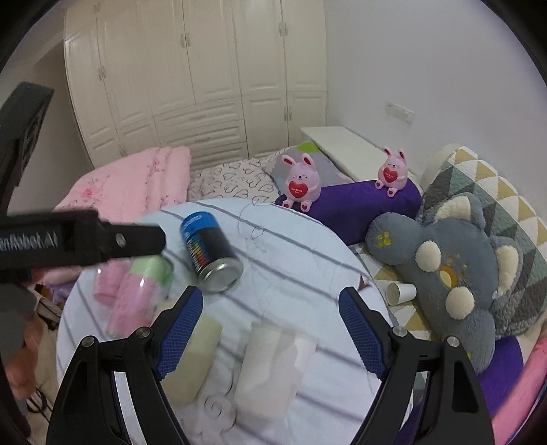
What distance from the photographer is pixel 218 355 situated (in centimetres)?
21.4

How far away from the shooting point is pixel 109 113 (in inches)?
48.26

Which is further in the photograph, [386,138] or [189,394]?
[386,138]

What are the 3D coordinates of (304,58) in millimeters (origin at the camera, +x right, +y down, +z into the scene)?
(294, -1503, 1314)

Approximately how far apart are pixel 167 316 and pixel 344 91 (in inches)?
71.49

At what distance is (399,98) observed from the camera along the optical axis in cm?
83.3

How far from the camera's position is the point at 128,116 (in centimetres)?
132.0

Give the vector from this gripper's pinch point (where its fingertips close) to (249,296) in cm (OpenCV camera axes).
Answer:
(-2.8, 4.5, 14.0)

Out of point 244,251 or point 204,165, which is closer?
point 244,251

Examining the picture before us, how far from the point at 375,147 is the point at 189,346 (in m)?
1.473

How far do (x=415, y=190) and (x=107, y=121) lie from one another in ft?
7.465

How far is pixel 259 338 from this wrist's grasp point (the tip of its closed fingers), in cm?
7.1

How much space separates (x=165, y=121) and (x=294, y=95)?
3.787ft

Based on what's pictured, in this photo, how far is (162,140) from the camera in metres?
1.583

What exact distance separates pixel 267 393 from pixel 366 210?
619mm

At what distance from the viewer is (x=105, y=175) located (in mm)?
1003

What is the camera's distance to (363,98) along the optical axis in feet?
3.757

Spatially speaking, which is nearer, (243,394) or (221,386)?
(243,394)

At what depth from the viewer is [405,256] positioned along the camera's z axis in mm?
572

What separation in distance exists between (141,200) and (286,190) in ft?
2.133

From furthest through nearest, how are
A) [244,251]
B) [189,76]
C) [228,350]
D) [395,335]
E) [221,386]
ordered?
[189,76] → [244,251] → [228,350] → [221,386] → [395,335]

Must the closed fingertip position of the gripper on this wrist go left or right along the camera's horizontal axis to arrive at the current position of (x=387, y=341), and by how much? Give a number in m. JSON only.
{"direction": "right", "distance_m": 0.046}

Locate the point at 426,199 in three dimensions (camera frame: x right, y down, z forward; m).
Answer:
(0.593, -0.134, 0.628)

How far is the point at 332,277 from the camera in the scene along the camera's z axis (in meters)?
0.281

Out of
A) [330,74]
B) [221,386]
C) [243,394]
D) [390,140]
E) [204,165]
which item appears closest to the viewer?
[243,394]

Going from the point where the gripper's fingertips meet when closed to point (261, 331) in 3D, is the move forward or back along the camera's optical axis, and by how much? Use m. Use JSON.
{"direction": "forward", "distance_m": 0.046}

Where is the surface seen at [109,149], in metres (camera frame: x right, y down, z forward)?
(-1.527, -0.806, 1.453)
